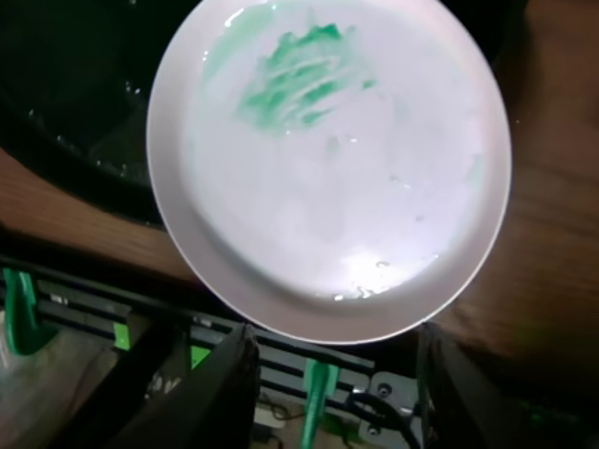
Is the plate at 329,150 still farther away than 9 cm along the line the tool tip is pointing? yes
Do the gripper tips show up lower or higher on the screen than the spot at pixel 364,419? higher
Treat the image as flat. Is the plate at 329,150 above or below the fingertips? above
